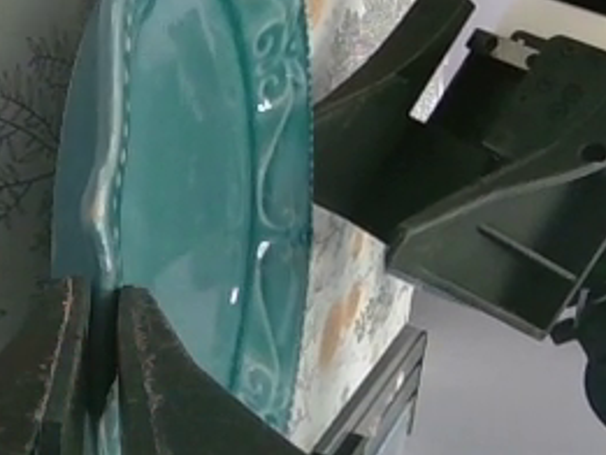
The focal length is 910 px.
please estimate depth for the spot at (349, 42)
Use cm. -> 43.2 cm.
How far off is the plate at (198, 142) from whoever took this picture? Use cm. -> Depth: 23.7 cm.
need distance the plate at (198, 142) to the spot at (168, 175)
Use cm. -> They're about 1.9 cm apart.
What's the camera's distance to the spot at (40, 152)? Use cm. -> 20.1 cm.
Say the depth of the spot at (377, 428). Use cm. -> Its depth is about 69.3 cm.
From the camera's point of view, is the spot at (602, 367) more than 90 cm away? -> nope
